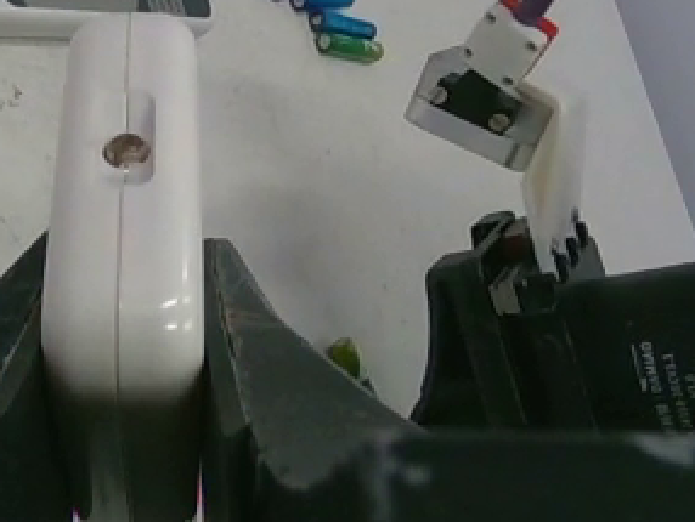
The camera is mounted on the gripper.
The spot at pixel (613, 6) or the spot at pixel (13, 151): which one is farther away from the camera?
(1) the spot at pixel (13, 151)
(2) the spot at pixel (613, 6)
(2)
The spot at pixel (95, 435) or the spot at pixel (18, 251): which one is farther away from the camera?
(1) the spot at pixel (95, 435)
(2) the spot at pixel (18, 251)
(2)
Compute the depth of the spot at pixel (557, 370) in camera coordinates.
(1) 28 cm
(2) 17 cm
(3) 48 cm
(1)
